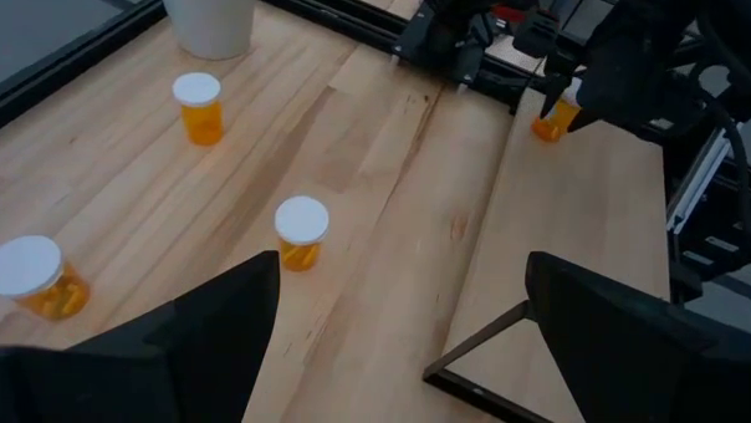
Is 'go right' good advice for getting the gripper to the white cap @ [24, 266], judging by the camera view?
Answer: no
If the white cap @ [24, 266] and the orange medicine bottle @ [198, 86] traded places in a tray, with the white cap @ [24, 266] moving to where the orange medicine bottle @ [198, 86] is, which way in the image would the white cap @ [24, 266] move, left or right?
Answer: right
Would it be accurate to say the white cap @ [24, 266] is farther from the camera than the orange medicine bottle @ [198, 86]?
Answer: no
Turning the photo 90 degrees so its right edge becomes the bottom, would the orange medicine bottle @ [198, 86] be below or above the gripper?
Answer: above
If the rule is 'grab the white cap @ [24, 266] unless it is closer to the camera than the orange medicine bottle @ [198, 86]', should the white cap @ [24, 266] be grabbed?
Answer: no
